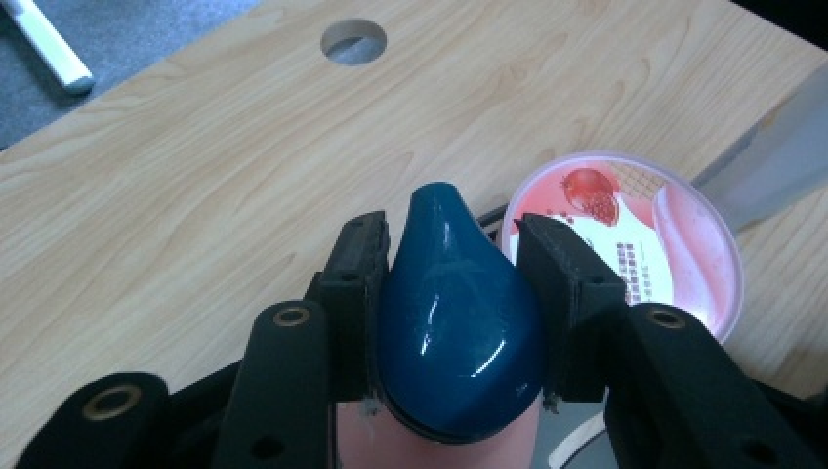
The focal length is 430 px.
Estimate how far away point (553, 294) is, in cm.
8.5
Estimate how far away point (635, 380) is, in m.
0.066
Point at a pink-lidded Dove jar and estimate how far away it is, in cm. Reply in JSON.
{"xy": [647, 221], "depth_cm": 17.5}
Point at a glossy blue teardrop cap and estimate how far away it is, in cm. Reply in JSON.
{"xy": [457, 346], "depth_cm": 8.4}
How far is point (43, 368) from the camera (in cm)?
21.6
